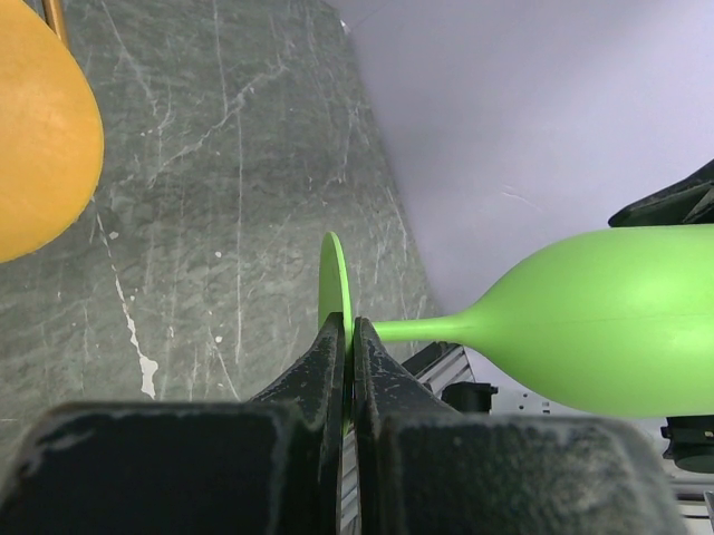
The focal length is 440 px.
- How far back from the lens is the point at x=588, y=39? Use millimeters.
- I'd estimate 710mm.
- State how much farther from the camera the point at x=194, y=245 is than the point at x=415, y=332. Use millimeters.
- That's about 299mm.
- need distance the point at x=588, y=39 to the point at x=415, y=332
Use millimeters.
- It's about 770mm.
